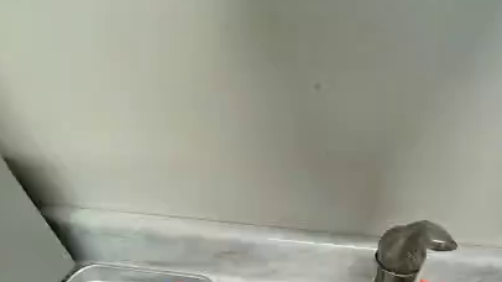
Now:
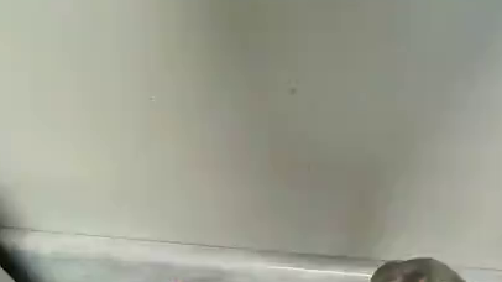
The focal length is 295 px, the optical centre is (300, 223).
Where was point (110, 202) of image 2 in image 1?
[154, 182]
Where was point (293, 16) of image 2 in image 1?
[320, 27]
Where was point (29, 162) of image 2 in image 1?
[88, 146]
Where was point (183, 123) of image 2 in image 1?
[224, 112]
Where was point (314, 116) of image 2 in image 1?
[333, 108]
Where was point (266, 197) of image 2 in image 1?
[289, 178]
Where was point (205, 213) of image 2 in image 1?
[236, 192]
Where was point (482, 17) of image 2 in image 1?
[470, 29]
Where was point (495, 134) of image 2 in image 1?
[482, 123]
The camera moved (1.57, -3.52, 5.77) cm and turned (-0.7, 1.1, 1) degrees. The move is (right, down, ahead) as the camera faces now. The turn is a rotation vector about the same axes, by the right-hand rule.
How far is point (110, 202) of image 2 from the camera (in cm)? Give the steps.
Same point in image 1: (154, 182)
Lens distortion: small
With the camera's turn undone = (154, 182) rotated by (0.7, -1.1, -1) degrees = (146, 181)
Parallax in x = 146 − 110 = 36 px
Pixels from centre = 146 − 300 = -154 px
Depth = (focal length × move right − pixels from centre × move ahead) / parallax = (295 × 1.57 − (-154) × 5.77) / 36 = (463.15 − (-888.58)) / 36 = 1351.73 / 36 = 37.5 cm
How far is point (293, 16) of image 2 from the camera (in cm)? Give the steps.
Same point in image 1: (320, 27)
Lens distortion: small
With the camera's turn undone = (320, 27) rotated by (0.7, -1.1, -1) degrees = (311, 22)
Parallax in x = 311 − 293 = 18 px
Pixels from centre = 311 − 300 = 11 px
Depth = (focal length × move right − pixels from centre × move ahead) / parallax = (295 × 1.57 − 11 × 5.77) / 18 = (463.15 − 63.47) / 18 = 399.68 / 18 = 22.2 cm
